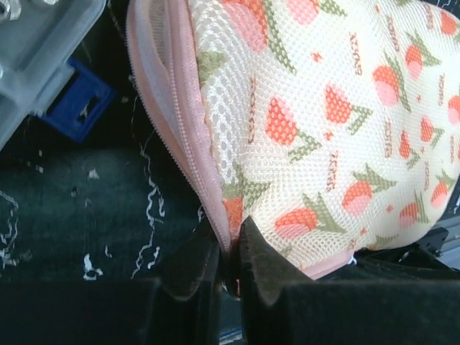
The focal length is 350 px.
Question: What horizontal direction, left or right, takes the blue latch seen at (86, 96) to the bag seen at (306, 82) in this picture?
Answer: right

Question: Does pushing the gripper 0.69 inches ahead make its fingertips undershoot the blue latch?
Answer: yes

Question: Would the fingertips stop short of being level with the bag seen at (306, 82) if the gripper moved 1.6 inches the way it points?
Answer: yes

